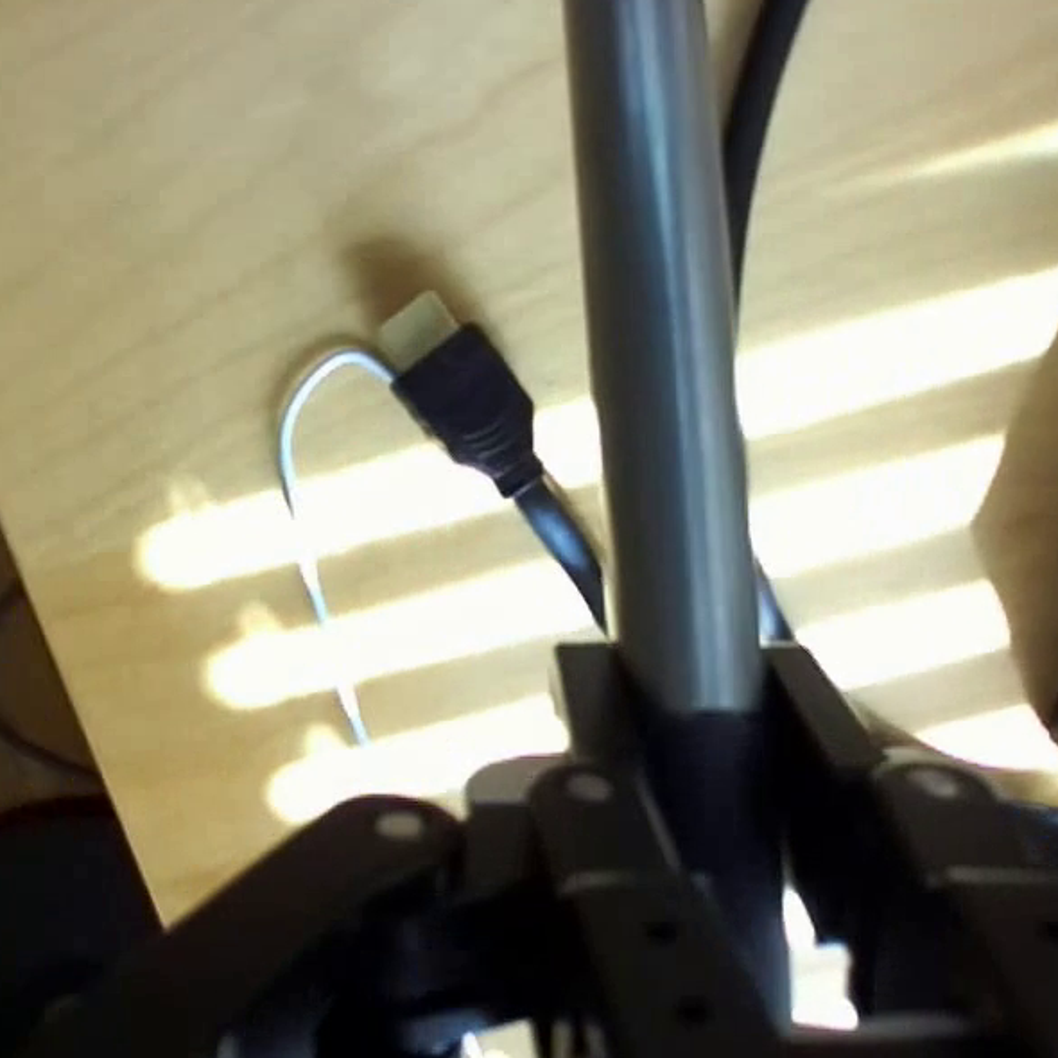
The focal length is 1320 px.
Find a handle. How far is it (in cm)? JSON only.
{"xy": [657, 278], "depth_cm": 14.6}
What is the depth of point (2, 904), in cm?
107.5
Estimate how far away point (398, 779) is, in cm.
27.6
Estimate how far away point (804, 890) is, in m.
0.146
